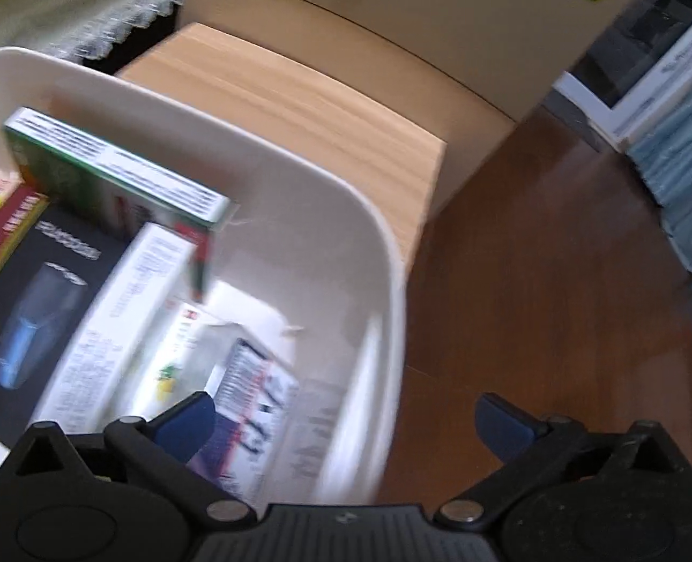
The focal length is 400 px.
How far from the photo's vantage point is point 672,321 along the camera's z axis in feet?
3.281

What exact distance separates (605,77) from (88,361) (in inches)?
91.50

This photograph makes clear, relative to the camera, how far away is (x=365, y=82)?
0.377 m

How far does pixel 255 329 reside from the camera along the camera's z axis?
0.234 meters

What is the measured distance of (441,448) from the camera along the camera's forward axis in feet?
1.547

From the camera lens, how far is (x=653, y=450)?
0.064 metres

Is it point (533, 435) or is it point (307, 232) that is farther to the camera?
point (307, 232)

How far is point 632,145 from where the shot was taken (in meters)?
1.483

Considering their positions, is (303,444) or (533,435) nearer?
(533,435)

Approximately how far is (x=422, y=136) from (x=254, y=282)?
10.08 inches

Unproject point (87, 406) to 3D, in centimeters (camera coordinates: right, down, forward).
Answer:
(-10.1, 4.8, 12.6)

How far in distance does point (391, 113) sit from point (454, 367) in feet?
1.142

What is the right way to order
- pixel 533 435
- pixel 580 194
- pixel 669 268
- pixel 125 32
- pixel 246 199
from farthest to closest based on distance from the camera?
pixel 669 268, pixel 580 194, pixel 125 32, pixel 246 199, pixel 533 435

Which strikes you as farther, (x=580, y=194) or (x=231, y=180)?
(x=580, y=194)

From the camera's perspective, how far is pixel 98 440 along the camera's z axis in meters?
0.075

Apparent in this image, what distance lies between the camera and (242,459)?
0.514ft

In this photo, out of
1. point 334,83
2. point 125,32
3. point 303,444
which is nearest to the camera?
point 303,444

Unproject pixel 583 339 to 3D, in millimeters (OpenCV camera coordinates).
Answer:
(489, 115, 711)

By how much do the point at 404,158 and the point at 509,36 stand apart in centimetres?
15.8

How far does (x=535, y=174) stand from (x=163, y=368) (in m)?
1.026

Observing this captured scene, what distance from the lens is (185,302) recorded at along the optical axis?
0.201 meters

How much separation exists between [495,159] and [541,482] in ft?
3.106

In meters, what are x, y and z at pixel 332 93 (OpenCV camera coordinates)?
(-0.014, -0.188, 0.370)
